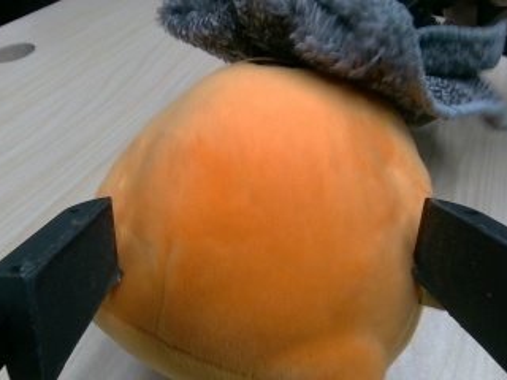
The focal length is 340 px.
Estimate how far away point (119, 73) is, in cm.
33.2
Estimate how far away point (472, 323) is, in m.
0.07
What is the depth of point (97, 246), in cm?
8.0
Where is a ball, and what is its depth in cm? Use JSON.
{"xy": [271, 214], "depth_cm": 8.2}
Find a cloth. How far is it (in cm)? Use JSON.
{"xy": [341, 40], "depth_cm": 11.1}
